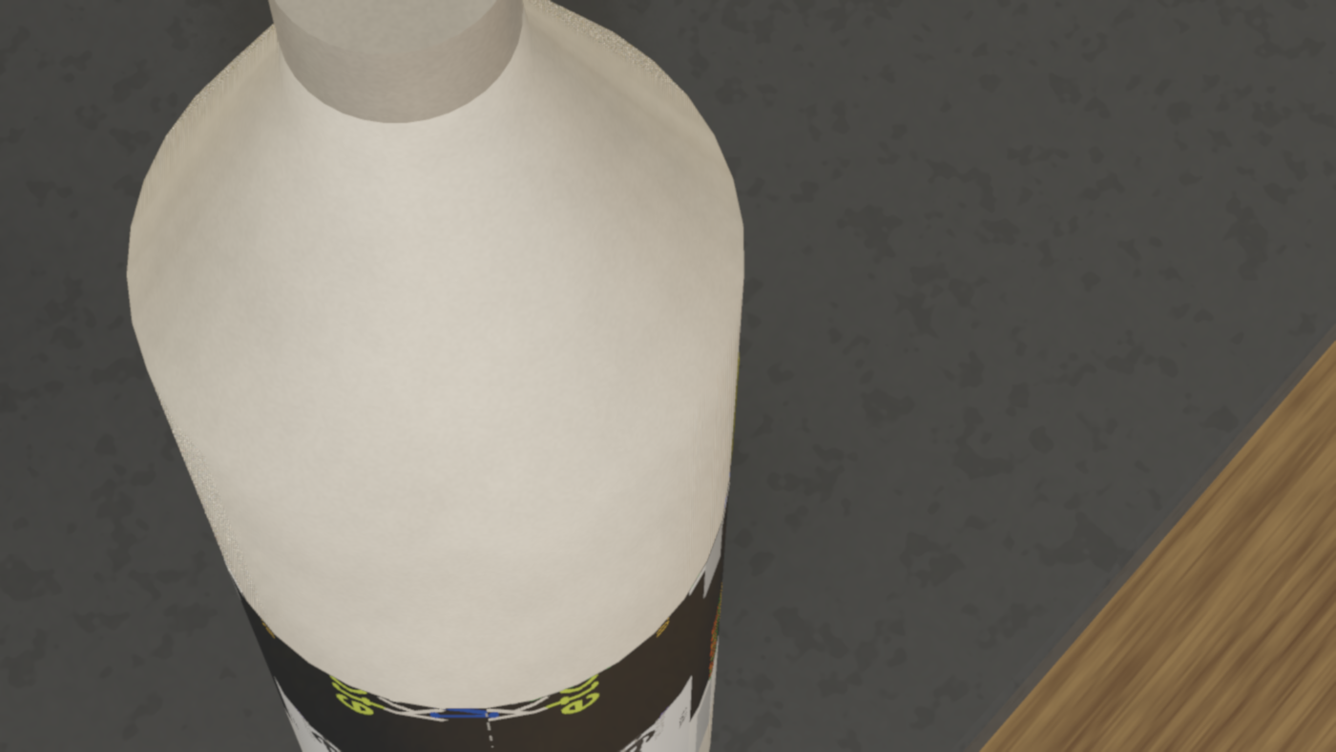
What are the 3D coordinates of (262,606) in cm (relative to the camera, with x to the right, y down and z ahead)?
(-6.5, 3.7, 43.3)

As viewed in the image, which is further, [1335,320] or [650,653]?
[1335,320]

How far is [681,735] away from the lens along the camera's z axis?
52.0cm

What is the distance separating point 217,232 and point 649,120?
60 mm

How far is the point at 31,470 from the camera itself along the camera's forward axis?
62.3cm

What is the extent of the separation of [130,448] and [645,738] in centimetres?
18.5

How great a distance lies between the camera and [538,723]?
0.452 meters

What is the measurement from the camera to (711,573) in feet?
1.517

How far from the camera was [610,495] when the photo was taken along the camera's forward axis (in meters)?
0.375

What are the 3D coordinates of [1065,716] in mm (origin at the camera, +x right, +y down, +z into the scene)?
(210, 180, 1433)

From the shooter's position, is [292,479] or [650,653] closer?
[292,479]

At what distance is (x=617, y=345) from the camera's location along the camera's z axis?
1.186 ft

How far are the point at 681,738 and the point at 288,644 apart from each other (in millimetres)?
106

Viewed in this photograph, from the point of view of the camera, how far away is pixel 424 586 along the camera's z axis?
0.386 m

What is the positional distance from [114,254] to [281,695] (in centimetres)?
17.8

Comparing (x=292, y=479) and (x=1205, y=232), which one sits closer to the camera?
(x=292, y=479)

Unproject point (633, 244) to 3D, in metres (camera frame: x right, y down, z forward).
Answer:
(-0.005, -0.017, 0.359)

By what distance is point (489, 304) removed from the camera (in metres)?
0.346

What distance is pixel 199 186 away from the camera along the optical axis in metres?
0.360

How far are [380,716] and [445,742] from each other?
0.043 ft

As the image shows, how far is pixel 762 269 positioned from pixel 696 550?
0.218 metres

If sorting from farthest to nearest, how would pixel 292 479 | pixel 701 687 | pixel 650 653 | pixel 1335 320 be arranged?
1. pixel 1335 320
2. pixel 701 687
3. pixel 650 653
4. pixel 292 479

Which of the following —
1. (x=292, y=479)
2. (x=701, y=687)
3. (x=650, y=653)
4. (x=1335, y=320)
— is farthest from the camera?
(x=1335, y=320)
